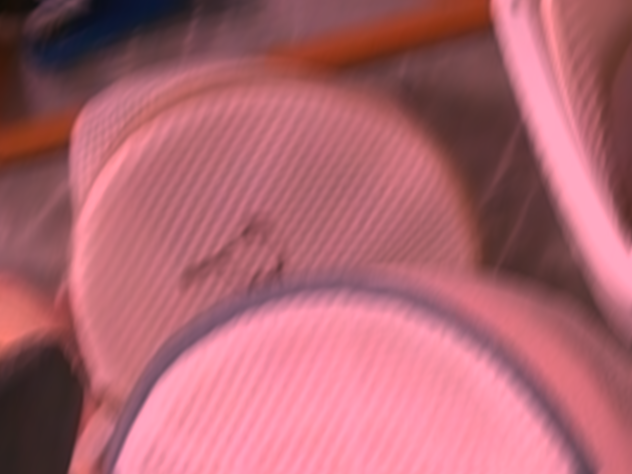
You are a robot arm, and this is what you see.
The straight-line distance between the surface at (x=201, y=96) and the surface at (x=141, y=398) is 11cm.
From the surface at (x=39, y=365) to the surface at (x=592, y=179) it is 15cm.
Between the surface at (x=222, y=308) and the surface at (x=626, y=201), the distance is 19cm.
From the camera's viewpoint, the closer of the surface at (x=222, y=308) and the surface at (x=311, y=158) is the surface at (x=222, y=308).
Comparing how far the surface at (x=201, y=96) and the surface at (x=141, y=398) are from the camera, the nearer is the surface at (x=141, y=398).
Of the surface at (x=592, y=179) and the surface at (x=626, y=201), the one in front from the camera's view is the surface at (x=592, y=179).
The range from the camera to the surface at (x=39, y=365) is 14cm.
